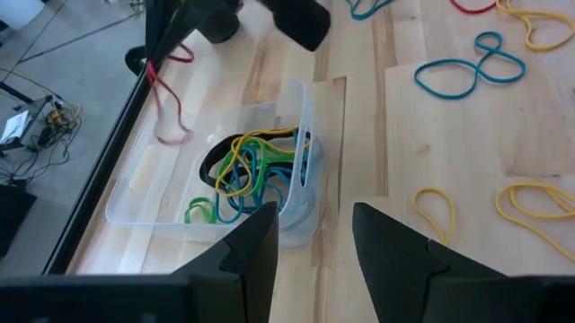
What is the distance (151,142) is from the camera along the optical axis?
1.448 ft

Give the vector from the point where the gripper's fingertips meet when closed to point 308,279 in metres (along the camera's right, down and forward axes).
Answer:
(0.006, 0.080, 0.139)

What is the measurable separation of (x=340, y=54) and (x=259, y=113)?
127mm

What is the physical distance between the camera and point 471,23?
12.11 inches

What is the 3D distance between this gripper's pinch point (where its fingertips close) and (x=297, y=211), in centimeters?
13.9

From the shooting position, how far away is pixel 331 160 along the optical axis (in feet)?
0.971

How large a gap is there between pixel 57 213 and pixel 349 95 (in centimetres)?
234.0

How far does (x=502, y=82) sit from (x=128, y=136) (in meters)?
0.503

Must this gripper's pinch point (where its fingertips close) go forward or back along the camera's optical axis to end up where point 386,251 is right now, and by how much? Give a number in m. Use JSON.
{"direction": "back", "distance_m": 0.032}

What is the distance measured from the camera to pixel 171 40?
202mm

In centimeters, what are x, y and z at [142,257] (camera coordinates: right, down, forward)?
(-17.2, 10.9, 33.6)

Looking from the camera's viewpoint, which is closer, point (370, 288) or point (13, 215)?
point (370, 288)

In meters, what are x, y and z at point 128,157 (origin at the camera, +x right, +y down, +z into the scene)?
(-0.250, -0.010, 0.447)

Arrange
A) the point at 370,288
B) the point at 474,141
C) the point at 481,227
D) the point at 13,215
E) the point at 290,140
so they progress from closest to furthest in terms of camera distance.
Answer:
the point at 370,288
the point at 481,227
the point at 474,141
the point at 290,140
the point at 13,215

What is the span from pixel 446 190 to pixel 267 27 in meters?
0.368

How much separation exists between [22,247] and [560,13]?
2.698 meters

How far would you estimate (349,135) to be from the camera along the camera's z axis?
303 millimetres

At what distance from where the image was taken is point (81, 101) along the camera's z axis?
2610 mm

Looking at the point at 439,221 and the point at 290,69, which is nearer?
the point at 439,221

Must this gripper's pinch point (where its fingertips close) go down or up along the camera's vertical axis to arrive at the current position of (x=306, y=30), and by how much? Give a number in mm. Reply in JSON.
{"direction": "up", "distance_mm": 103}

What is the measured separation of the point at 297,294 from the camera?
0.246 meters

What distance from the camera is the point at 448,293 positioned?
2.07 inches

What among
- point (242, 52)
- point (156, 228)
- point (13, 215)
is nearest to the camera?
point (156, 228)

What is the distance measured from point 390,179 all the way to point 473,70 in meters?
0.139

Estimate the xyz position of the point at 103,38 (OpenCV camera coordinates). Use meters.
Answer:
(-2.037, -1.381, 3.149)

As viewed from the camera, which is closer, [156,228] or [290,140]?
[290,140]

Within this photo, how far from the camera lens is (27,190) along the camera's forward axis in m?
2.241
